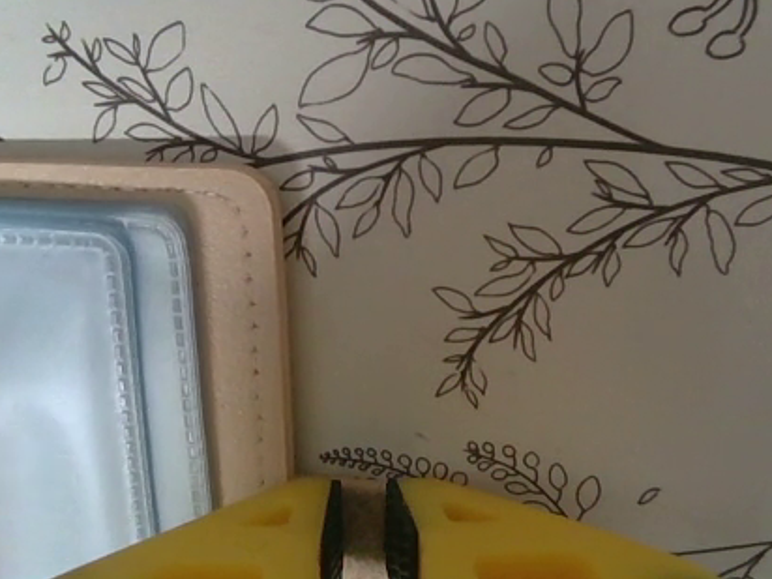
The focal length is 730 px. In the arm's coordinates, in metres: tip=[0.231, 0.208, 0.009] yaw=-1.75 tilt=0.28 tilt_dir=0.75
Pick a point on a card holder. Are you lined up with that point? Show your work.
Card holder: at (246, 325)
Spot straight below the gripper: (369, 507)
Gap right in the picture ≈ -0.014 m
Gap up in the picture ≈ 0.025 m
Picture right, in the arm's axes = (cos(yaw), sin(yaw)) = (cos(-1.75), sin(-1.75)) = (-0.178, -0.984)
Picture up, in the arm's axes = (-sin(yaw), cos(yaw)) = (0.984, -0.178)
Move = gap right × picture right + gap up × picture up = -0.014 × (-0.178, -0.984) + 0.025 × (0.984, -0.178) = (0.027, 0.009) m
Target = tip + move = (0.231, 0.208) + (0.027, 0.009) = (0.258, 0.217) m
Length of the move = √(0.027² + 0.009²) = 0.028 m
Lined up (within 0.02 m)? 0.028 ≥ 0.02, so no
